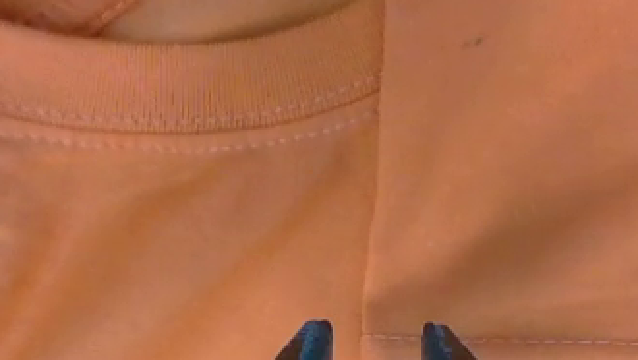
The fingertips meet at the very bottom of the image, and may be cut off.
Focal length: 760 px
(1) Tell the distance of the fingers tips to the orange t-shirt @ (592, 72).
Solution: Around 7.4 cm.
